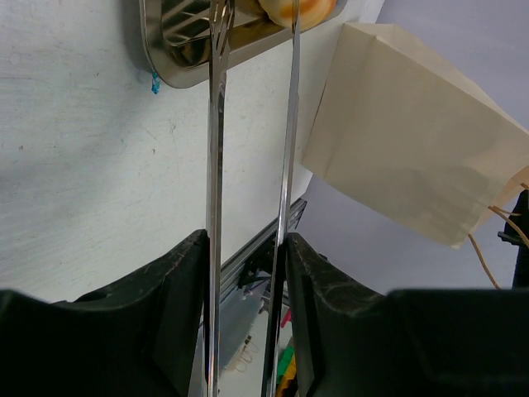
Of the paper bag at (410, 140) and the croissant, the fingertips are closer to the croissant.
